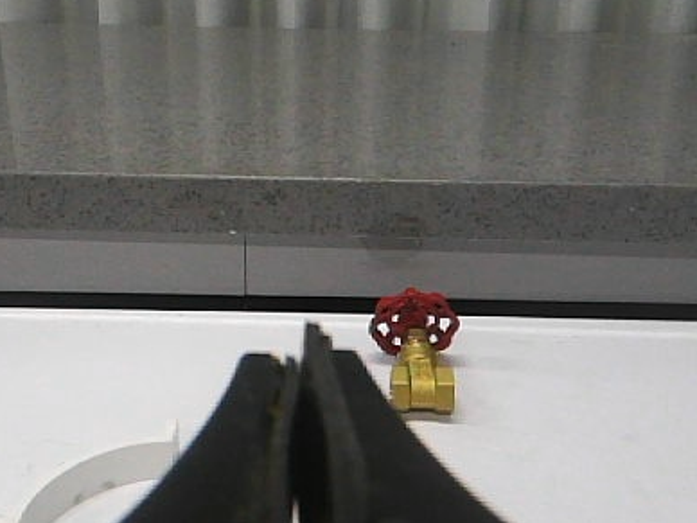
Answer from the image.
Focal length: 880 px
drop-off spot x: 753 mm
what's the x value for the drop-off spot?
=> 753 mm
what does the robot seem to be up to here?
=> probably reaching for the valve
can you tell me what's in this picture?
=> a brass valve with a red handwheel sits on a white surface in front of a speckled grey counter, with dark gripper fingers blurred in the foreground and part of a white curved object at the lower left.
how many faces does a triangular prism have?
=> a triangular prism has five faces.
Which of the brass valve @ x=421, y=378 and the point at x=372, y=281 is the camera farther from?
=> I think the point at x=372, y=281.
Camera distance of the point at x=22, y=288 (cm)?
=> Close to 59.3 cm.
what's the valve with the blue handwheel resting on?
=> the handwheel is red, and it's on a white surface
